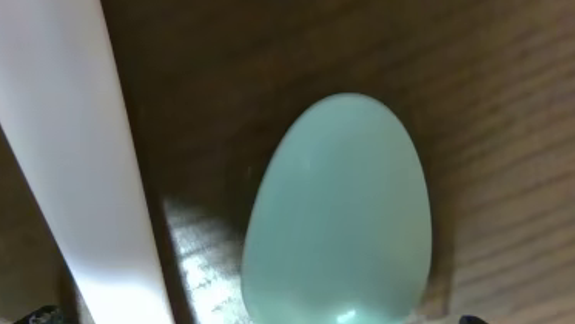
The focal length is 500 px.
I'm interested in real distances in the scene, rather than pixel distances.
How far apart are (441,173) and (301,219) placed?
0.028 m

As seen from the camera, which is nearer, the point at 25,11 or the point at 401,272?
the point at 25,11

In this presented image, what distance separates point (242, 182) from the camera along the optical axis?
9.0 cm

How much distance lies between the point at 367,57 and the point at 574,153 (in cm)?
4.4

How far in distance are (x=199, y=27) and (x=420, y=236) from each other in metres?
0.052

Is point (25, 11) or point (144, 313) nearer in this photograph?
point (25, 11)

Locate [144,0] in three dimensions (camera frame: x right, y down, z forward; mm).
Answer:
(-23, -25, 78)

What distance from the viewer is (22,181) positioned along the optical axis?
85 millimetres

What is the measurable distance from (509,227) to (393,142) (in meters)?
0.032

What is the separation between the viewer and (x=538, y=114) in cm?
9.2

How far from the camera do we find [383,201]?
0.087 m

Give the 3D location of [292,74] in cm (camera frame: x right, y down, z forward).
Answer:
(0.1, -1.5, 8.4)

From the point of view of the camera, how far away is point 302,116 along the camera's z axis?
84mm

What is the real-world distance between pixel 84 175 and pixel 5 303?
0.035 m

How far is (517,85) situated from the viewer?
0.089 m

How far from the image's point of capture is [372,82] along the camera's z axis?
8.6 centimetres

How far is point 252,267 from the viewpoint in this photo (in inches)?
3.47

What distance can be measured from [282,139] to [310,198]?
0.037ft

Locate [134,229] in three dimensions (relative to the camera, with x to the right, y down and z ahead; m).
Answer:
(-0.027, 0.012, 0.086)

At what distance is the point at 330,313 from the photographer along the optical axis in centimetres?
9.1

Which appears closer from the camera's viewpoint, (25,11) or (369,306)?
(25,11)
